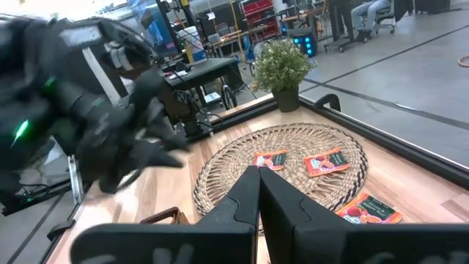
Q1. please estimate depth for the plant
Measure in meters.
A1. 0.671 m

Q2. Any idea how wide the plant is, in meters?
A2. 0.146 m

